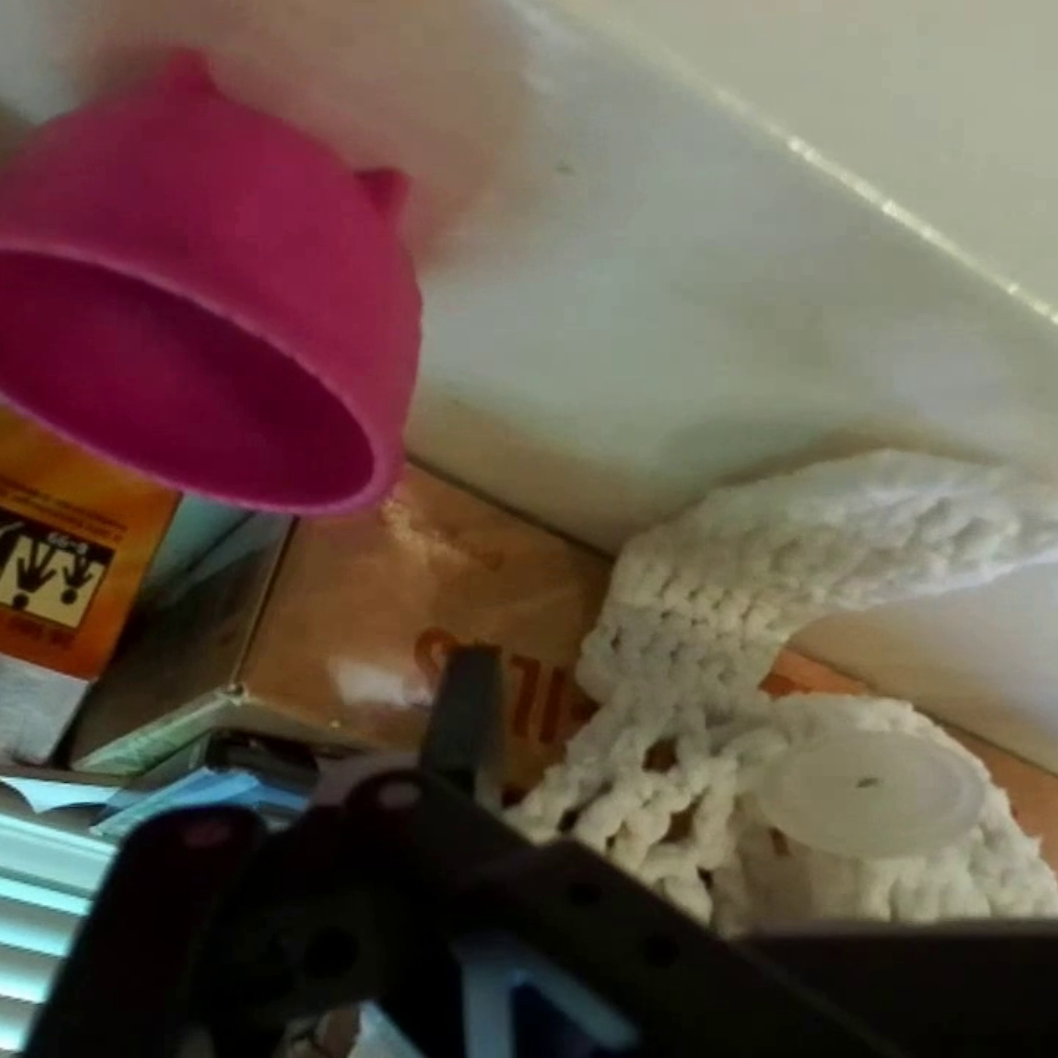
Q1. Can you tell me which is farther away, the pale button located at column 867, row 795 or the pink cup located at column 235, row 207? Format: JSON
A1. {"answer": "pale button"}

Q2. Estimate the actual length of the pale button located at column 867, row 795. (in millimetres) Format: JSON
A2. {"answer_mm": 36}

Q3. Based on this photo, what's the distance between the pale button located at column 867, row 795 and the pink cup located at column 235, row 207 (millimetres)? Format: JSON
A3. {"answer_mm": 126}

